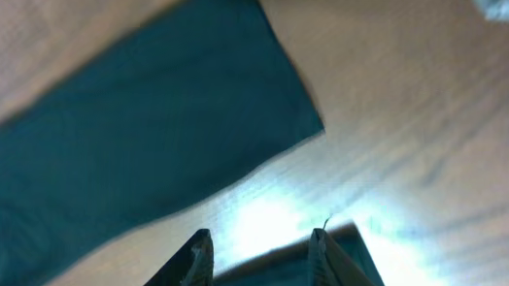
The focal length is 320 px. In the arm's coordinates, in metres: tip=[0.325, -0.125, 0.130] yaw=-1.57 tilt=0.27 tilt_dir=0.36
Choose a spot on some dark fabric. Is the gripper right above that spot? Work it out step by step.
Dark fabric: pixel (185, 106)
Where the gripper would land: (281, 151)
Offset right in the image: about -0.071 m
Offset up in the image: about 0.032 m
Image right, in the arm's axes = (cos(yaw), sin(yaw)) = (cos(-1.57), sin(-1.57)) = (0.001, -1.000)
Image up, in the arm's axes = (-sin(yaw), cos(yaw)) = (1.000, 0.001)
Move = offset right * image right + offset up * image up = -0.071 * (0.001, -1.000) + 0.032 * (1.000, 0.001) = (0.032, 0.071) m
Target = tip + move = (0.325, -0.125) + (0.032, 0.071) = (0.357, -0.054) m
Length of the move = sqrt(0.032^2 + 0.071^2) = 0.078 m
Lined up (within 0.02 m)? 0.078 >= 0.02, so no
